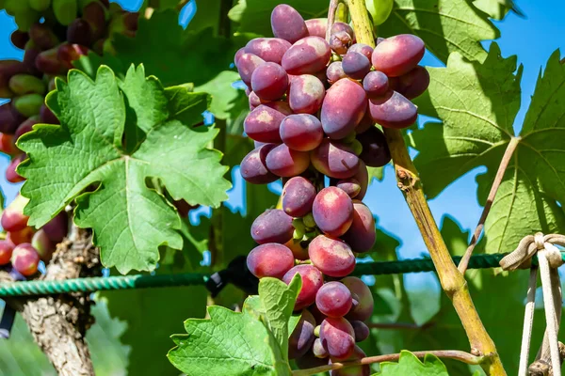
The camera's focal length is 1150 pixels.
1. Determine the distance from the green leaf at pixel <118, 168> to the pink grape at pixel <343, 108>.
19.7 centimetres
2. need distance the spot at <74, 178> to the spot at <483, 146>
22.7 centimetres
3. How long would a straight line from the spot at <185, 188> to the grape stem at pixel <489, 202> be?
18.1 centimetres
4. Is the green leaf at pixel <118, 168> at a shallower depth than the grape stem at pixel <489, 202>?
no
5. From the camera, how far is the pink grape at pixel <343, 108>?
48.0 centimetres
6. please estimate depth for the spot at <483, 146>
64.2 centimetres
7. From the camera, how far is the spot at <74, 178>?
62.2 centimetres
